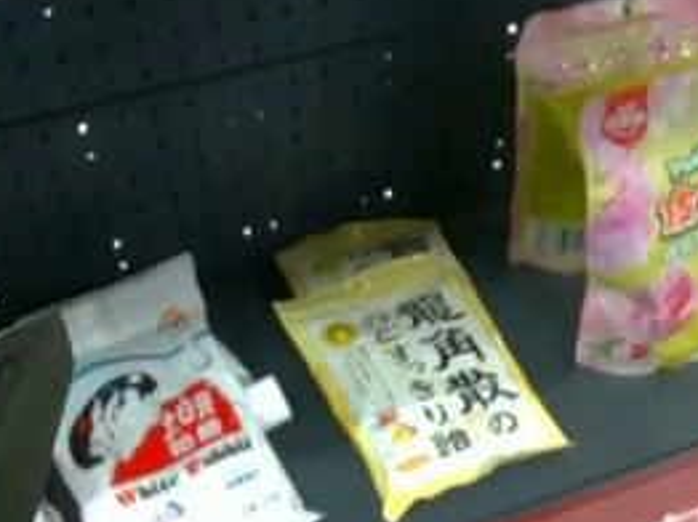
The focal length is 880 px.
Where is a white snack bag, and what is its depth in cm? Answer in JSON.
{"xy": [163, 448], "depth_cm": 52.9}
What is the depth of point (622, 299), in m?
0.572
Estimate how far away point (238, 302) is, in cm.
66.5
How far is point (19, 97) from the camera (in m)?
0.539
